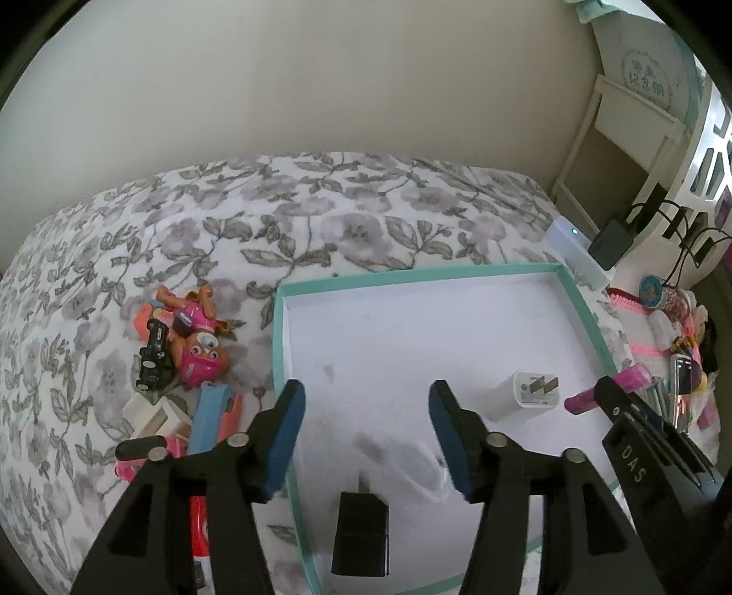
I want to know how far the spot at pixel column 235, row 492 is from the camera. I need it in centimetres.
5.2 centimetres.
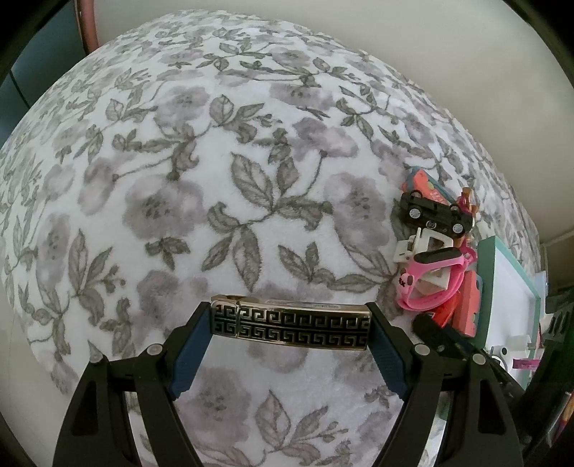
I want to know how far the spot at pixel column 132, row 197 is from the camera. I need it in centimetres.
14.3 centimetres.
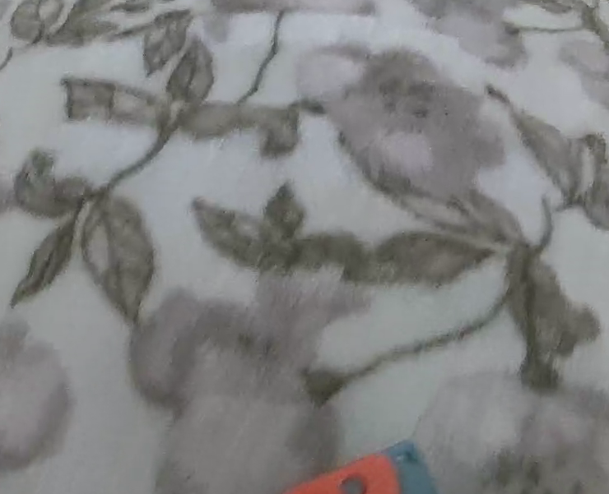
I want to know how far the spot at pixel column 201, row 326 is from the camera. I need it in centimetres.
12.0 centimetres.
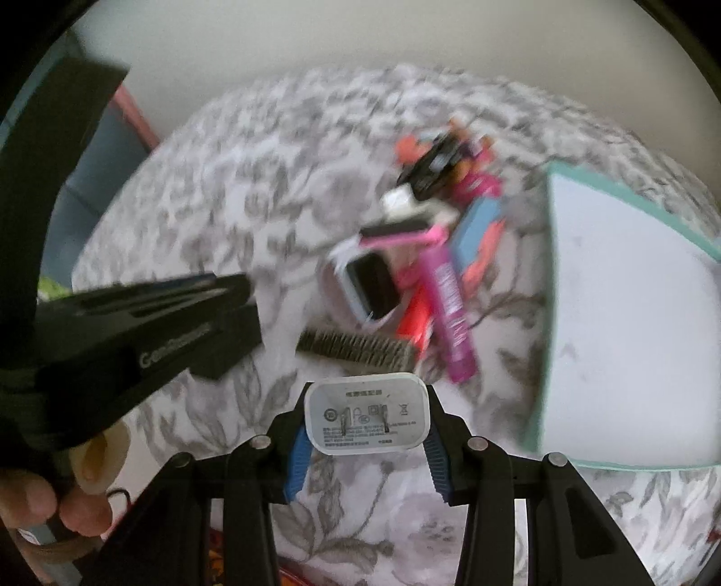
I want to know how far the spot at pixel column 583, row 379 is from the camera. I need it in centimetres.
13.6 centimetres.
